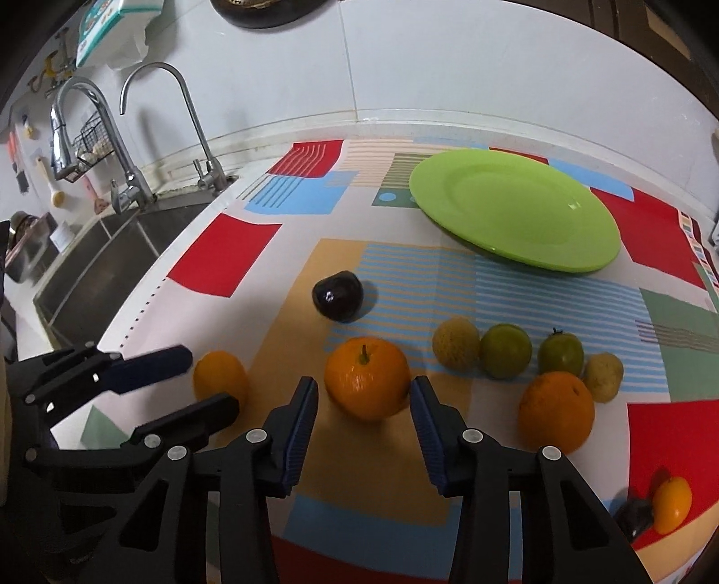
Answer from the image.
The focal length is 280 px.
**Need to know the nearer one: the dark plum or the green plate.**
The dark plum is closer.

**How wide is the dark plum, so I know how far to open the claw? Report lengths in cm.**
I'd say 3.1 cm.

**Depth reading at the stem? Report lengths in cm.**
I'd estimate 11.4 cm.

